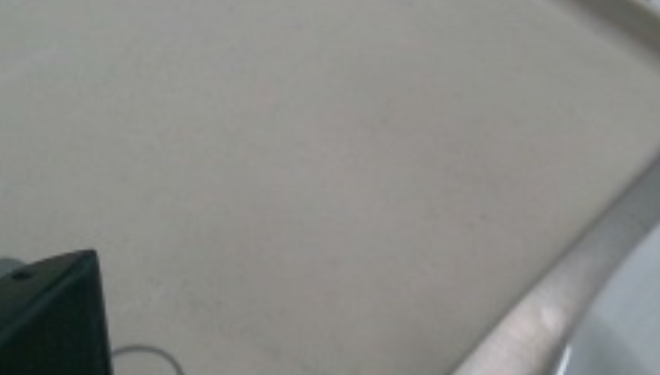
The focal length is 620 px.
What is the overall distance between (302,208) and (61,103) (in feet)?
0.262

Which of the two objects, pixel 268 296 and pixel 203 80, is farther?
pixel 203 80

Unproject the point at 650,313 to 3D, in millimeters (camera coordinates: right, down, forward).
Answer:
(62, 24, 115)

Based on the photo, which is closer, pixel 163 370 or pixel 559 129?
pixel 163 370

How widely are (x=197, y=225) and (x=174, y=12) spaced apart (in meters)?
0.074

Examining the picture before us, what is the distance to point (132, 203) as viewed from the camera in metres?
0.168

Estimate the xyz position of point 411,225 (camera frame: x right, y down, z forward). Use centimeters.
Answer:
(2.1, 1.0, 15.9)

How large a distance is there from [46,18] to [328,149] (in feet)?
0.334

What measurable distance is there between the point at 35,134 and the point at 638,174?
0.167 metres

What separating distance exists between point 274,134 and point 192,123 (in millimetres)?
24

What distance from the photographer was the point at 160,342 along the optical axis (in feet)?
0.489

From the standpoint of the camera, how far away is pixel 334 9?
19.5 centimetres

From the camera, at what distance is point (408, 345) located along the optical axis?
145 millimetres

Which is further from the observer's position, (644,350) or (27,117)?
(27,117)

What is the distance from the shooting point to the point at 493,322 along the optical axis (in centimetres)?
14.6

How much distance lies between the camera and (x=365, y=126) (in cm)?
17.4

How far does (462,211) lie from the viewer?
16.0 centimetres

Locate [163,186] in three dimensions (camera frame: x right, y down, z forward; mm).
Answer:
(-45, 0, 170)

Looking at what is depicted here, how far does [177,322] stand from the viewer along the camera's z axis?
0.151m

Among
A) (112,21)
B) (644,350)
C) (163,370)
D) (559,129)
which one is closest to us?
(644,350)

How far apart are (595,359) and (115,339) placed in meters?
0.109

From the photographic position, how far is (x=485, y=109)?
17.4 cm

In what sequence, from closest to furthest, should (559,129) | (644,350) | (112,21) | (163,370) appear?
(644,350) < (163,370) < (559,129) < (112,21)
